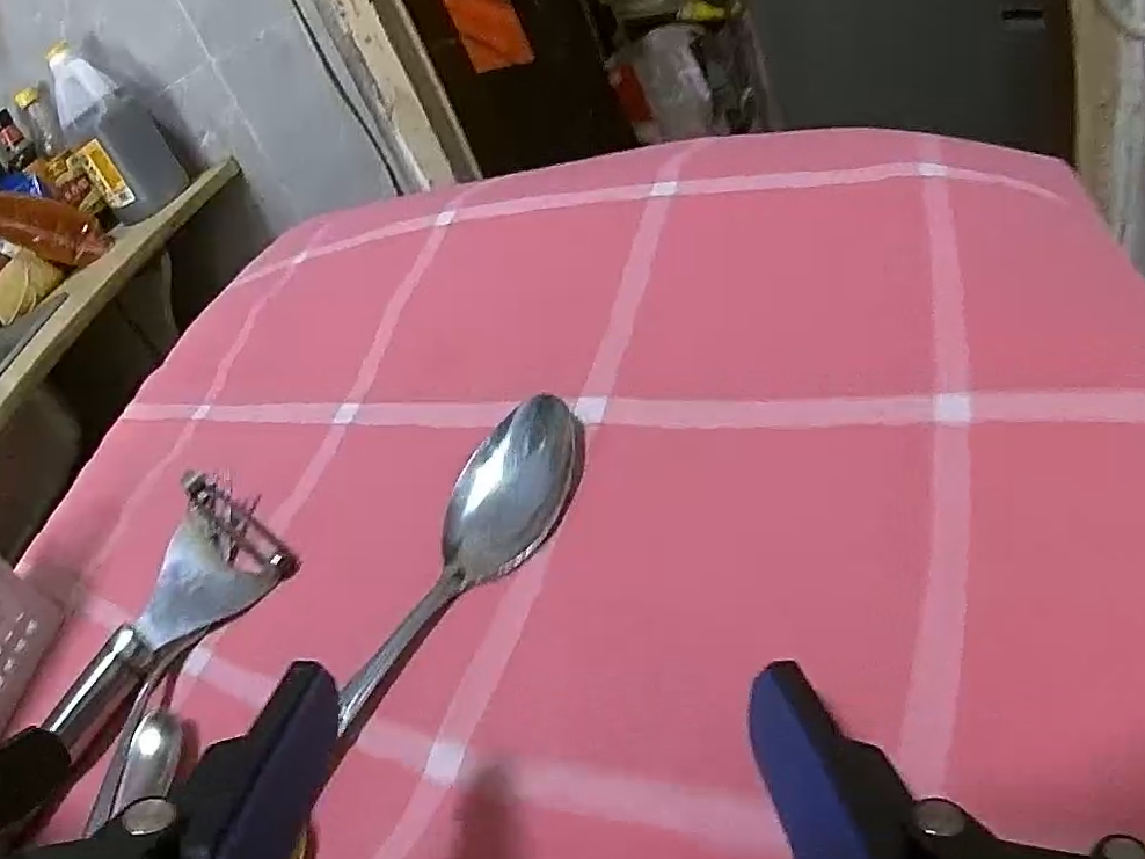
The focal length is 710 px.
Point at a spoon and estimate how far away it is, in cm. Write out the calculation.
Position in the image: (487, 532)
Opposite edges: (350, 746), (569, 407)
Size in pixels = √((569 - 350)² + (746 - 407)²) = 404 px
Real size ≈ 10.2 cm
Depth = focal length · real size / size in pixels = 710 · 10.2 / 404 = 17.9 cm
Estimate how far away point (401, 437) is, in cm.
22.9
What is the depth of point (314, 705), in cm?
9.8
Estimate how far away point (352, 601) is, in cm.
19.2
